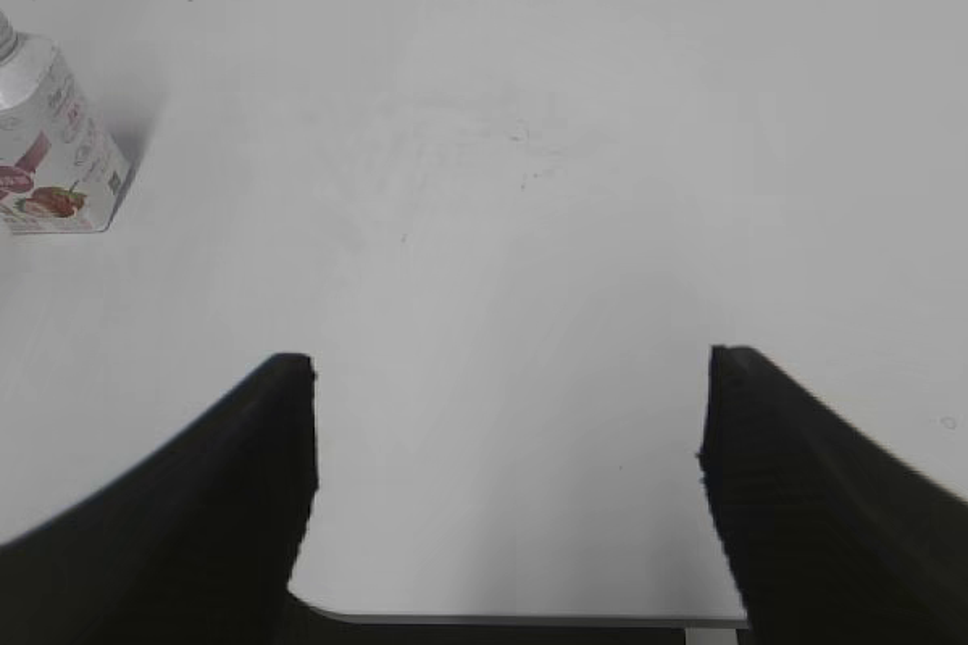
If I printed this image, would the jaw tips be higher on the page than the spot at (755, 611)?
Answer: Yes.
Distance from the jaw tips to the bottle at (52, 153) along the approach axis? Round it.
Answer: About 29 cm.
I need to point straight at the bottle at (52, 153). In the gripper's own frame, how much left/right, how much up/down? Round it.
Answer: It's 23 cm to the left and 5 cm down in the gripper's frame.
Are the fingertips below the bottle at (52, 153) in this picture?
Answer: Yes.
